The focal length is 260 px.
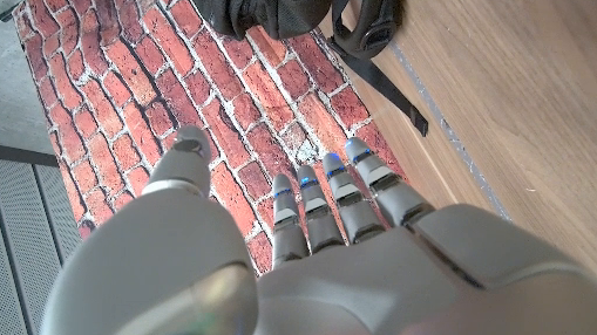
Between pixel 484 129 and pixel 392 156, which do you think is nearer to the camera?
pixel 484 129

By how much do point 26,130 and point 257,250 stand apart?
1554 millimetres

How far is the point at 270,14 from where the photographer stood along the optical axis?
267 millimetres

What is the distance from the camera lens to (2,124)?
1262 mm

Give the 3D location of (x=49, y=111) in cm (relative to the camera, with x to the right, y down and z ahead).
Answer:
(-77.0, -15.7, 79.9)

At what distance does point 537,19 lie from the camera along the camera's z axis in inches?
6.03

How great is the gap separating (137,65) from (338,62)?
1.817 feet

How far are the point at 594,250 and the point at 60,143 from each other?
1105mm

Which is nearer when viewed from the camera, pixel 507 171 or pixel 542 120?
pixel 542 120

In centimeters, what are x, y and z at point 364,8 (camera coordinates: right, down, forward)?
(6.0, -13.4, 25.1)

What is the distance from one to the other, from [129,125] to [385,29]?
0.730 meters

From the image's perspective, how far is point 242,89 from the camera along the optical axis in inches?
26.79

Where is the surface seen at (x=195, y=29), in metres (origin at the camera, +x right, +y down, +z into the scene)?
(-0.276, -0.335, 0.709)

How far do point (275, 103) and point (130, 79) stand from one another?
0.431m

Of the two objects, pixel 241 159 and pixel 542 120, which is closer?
pixel 542 120

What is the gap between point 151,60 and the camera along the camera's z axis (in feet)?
2.396

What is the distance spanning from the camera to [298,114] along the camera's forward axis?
644mm

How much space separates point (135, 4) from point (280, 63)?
0.493 m

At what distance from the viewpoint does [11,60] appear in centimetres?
105.2

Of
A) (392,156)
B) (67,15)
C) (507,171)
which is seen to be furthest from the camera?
(67,15)

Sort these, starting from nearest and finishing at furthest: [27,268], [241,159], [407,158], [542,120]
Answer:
[542,120], [407,158], [241,159], [27,268]

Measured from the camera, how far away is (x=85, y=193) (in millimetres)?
729

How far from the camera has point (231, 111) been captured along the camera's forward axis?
2.237 ft
